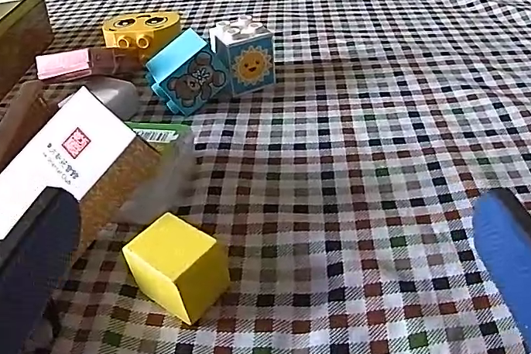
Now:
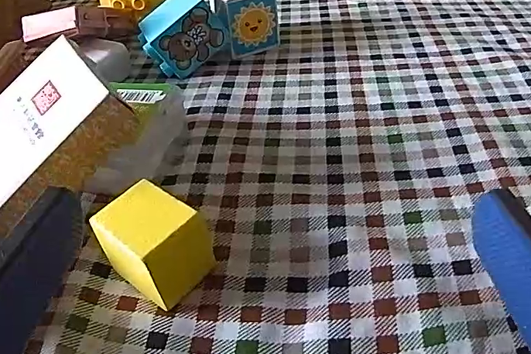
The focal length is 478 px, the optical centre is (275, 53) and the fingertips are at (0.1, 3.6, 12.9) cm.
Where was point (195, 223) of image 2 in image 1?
[215, 249]
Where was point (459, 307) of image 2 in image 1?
[438, 316]
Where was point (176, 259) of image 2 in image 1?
[199, 280]
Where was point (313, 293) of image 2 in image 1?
[315, 307]
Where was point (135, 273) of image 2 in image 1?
[164, 294]
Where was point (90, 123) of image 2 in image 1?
[119, 163]
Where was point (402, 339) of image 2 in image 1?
[391, 343]
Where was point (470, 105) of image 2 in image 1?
[448, 140]
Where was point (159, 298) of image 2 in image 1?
[184, 314]
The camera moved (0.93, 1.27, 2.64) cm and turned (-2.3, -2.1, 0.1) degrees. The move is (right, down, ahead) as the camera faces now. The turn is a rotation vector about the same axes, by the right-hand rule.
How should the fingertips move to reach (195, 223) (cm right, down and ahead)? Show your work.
Same point in image 1: (215, 249)
Lens distortion: large, but it mostly cancels out here
Without the rotation = (215, 249) rotated by (2.3, 2.1, -0.1) degrees = (234, 226)
Disparity in x = 234 - 195 = 39 px
Pixels from centre = 234 - 275 = -41 px
Depth = (focal length · move right - pixels from centre · move ahead) / disparity = (478 · 0.93 - (-41) · 2.64) / 39 = (444.54 - (-108.24)) / 39 = 552.78 / 39 = 14.2 cm
Right of the camera ≈ -2.5 cm
Down from the camera ≈ 5.3 cm
From the fingertips = (right, down, depth) - fingertips = (-2.5, 5.3, 14.2) - (0.1, 3.6, 12.9) = (-2.6, 1.7, 1.3) cm
If I closed now, would that point be between the fingertips? no
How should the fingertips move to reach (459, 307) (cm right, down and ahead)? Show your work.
Same point in image 1: (438, 316)
Lens distortion: too large to triangulate
Estimated depth ≈ 12.3 cm
Right of the camera ≈ 5.6 cm
Down from the camera ≈ 7.8 cm
From the fingertips = (right, down, depth) - fingertips = (5.6, 7.8, 12.3) - (0.1, 3.6, 12.9) = (5.5, 4.2, -0.6) cm
If I closed now, would that point be between the fingertips? no
